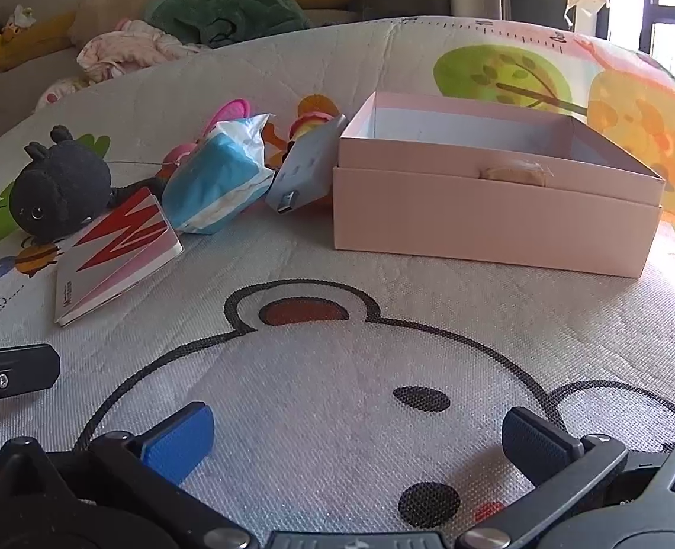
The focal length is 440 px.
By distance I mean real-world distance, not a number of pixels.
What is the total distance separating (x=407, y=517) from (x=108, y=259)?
197mm

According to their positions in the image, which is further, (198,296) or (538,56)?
(538,56)

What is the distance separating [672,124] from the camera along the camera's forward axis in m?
0.42

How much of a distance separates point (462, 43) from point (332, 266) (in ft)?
1.22

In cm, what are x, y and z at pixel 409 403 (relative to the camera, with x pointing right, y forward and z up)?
(2.7, 16.1, -4.8)

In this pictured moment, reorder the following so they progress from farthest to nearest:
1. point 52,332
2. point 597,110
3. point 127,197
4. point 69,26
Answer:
1. point 69,26
2. point 597,110
3. point 127,197
4. point 52,332

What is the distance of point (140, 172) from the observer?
0.42 meters

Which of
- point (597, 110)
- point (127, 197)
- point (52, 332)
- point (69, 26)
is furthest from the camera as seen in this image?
point (69, 26)

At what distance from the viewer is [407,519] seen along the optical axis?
4.65 inches

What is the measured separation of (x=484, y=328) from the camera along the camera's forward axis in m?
0.20

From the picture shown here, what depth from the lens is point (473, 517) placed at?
11.7 cm

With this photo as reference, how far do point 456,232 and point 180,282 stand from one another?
158 mm

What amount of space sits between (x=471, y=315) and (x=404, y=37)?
39.7cm

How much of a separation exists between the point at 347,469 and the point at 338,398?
0.110 ft

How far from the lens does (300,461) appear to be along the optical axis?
0.14 m

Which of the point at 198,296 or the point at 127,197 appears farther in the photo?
the point at 127,197

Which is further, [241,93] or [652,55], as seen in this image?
[652,55]

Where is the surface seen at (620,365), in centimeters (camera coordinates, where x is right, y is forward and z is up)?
(13.1, 17.2, -4.0)

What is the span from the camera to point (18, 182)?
0.26 metres

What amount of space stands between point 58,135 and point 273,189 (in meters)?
0.19

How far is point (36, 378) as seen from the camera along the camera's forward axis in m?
0.15

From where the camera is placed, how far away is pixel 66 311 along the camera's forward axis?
20.0cm

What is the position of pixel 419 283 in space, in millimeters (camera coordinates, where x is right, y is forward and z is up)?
(44, 234, -5)
